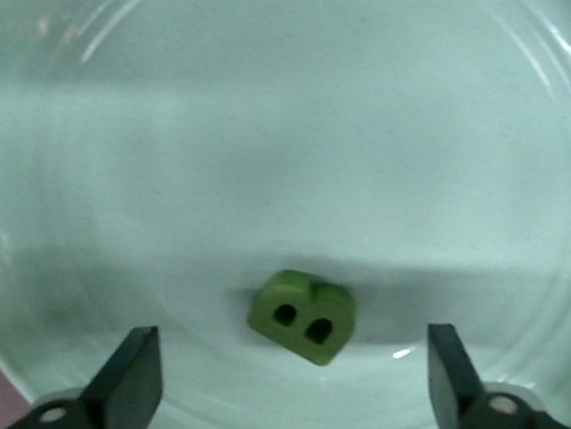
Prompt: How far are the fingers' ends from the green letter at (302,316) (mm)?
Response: 9 millimetres

